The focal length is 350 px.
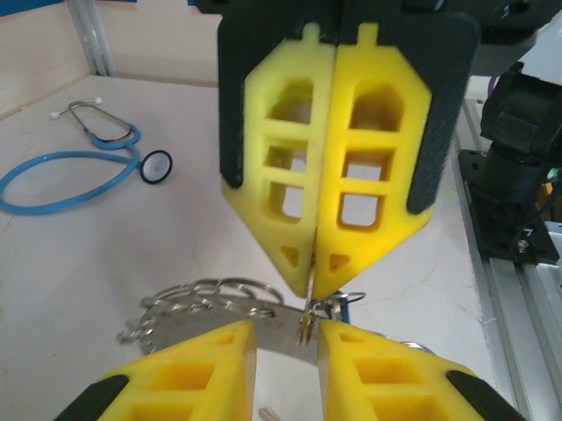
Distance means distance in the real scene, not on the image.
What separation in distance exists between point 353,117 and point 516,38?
58 millimetres

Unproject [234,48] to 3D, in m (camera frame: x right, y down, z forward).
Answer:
(-0.010, -0.035, 0.074)

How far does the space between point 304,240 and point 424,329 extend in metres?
0.239

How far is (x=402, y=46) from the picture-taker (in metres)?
0.066

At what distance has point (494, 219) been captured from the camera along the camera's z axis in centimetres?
37.0

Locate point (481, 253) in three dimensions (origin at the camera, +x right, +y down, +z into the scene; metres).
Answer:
(0.200, 0.044, 0.343)

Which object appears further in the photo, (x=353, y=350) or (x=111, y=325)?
(x=111, y=325)

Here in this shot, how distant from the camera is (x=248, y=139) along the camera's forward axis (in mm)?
80

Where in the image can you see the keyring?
(194, 324)

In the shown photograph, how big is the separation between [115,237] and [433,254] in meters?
0.323

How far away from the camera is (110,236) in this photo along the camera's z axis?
1.174ft

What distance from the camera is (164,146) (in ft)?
1.633

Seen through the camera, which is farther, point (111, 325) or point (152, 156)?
point (152, 156)

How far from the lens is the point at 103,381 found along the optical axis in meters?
0.064

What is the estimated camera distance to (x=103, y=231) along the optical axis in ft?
1.192

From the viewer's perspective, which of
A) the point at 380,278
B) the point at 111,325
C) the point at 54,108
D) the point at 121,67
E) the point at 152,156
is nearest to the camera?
the point at 111,325

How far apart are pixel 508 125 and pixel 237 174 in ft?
1.106

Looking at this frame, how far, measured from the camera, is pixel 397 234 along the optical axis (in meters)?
0.080
